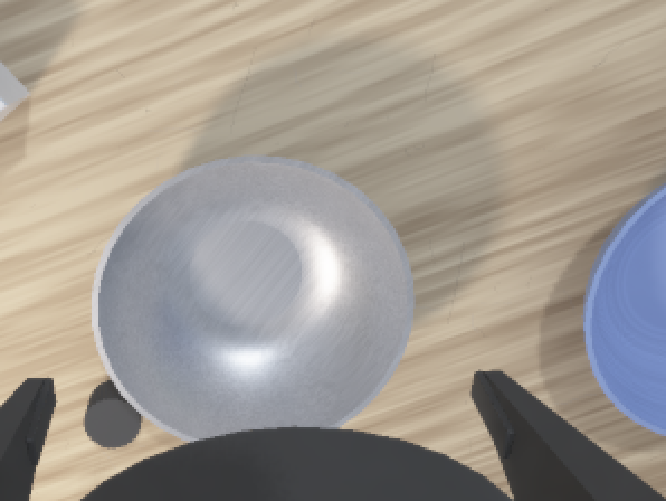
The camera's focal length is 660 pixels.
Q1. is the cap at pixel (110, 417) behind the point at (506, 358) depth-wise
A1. no

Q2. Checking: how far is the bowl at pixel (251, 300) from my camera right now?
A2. 35.1cm

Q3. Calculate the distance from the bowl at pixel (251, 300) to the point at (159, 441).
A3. 10.2cm

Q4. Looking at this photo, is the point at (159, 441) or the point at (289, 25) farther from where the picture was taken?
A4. the point at (159, 441)

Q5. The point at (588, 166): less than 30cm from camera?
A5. no

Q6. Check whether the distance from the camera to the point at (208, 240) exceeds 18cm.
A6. yes

